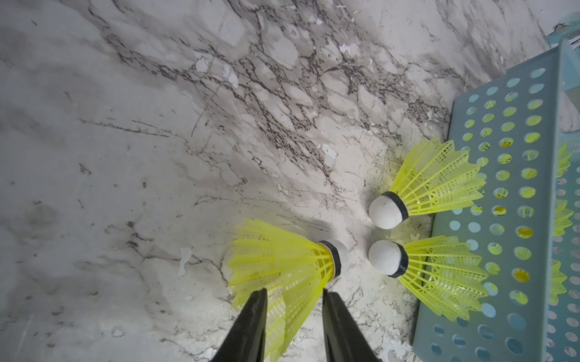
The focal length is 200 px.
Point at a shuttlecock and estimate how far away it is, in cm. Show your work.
Position in the image: (433, 265)
Edge pixels: (414, 294), (456, 237)
Apparent size = √((456 - 414)² + (294 - 237)²) = 71 px
Physical size ≈ 6.2 cm
Distance = focal length · physical size / apparent size = 200 · 6.2 / 71 = 17.5 cm
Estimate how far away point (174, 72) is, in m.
0.12
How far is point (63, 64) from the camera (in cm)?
10.2
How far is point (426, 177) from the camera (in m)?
0.16
